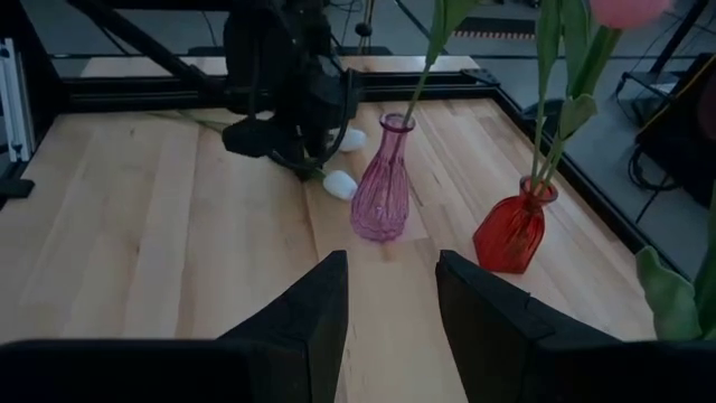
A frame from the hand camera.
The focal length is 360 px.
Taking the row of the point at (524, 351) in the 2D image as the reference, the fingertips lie above it.
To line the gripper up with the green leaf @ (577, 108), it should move 0.122m right and 0.033m up.
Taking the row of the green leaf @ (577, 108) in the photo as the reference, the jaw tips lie below it.
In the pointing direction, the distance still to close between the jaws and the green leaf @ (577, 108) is 0.132m.
